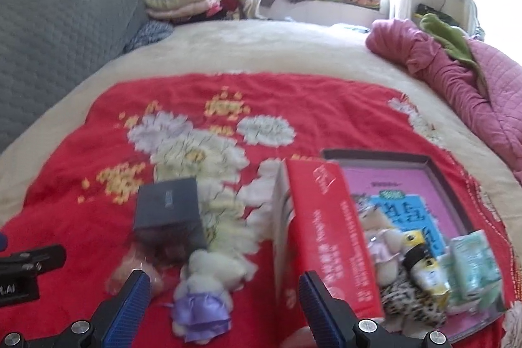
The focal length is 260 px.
Query: Does hugging the left side of the frame give less or more clearance from the dark box at <168, 221> than hugging the right side?
Result: less
Query: If the camera pans steadily, which direction, left or right, makes the dark box at <168, 221> drop out of view soonest?
Result: right
